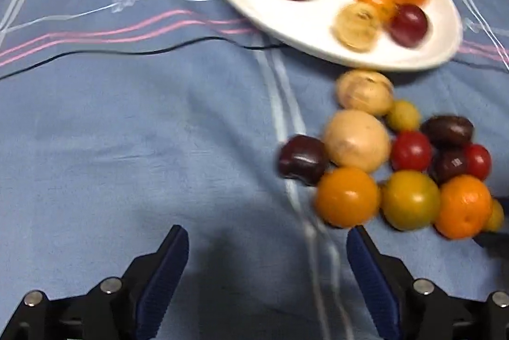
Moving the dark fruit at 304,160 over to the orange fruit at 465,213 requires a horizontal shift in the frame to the right.
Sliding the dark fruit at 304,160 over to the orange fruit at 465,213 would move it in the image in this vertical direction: down.
